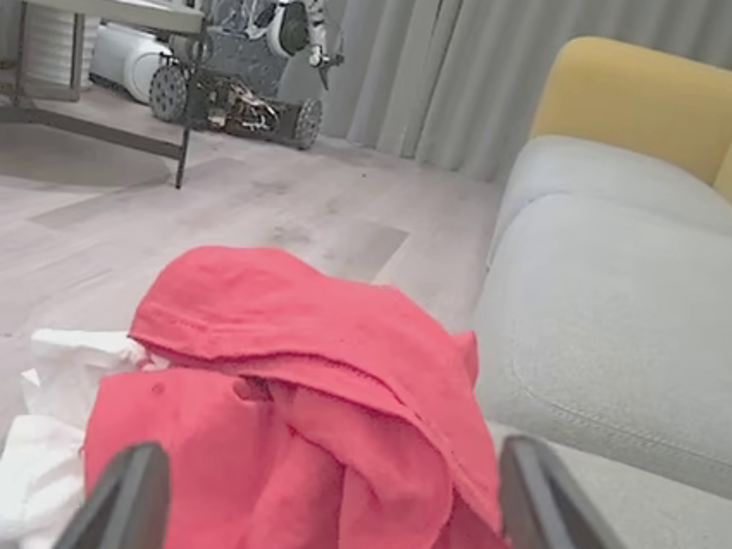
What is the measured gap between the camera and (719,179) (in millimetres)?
2730

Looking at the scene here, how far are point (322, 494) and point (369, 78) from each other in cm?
373.0

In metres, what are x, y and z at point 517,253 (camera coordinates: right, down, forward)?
(0.210, -0.026, 1.204)

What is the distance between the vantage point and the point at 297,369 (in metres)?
0.285

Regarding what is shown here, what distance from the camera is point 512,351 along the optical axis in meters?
0.792

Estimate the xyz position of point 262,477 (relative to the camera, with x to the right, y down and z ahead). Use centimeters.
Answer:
(-3.4, 6.7, 27.1)

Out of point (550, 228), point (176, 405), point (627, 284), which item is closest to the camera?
point (176, 405)

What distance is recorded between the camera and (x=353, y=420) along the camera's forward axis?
0.268 meters

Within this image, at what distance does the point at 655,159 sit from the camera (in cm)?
271.1

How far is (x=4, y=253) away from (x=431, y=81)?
256.6 centimetres

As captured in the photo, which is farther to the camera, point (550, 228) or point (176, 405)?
point (550, 228)

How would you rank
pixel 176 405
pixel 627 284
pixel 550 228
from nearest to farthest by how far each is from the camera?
pixel 176 405
pixel 627 284
pixel 550 228

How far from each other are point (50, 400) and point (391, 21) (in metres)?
3.659

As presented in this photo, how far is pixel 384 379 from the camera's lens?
0.282 meters

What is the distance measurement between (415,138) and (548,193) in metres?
2.222

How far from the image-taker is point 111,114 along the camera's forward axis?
315.6 cm

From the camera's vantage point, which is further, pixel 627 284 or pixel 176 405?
pixel 627 284

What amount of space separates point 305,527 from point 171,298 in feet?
0.362

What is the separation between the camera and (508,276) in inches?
43.57

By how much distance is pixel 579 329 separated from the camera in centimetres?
82.7

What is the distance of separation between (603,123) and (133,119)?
1651 mm

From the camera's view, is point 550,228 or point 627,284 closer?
point 627,284

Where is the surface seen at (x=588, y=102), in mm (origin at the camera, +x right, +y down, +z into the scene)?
(740, -567, 2960)
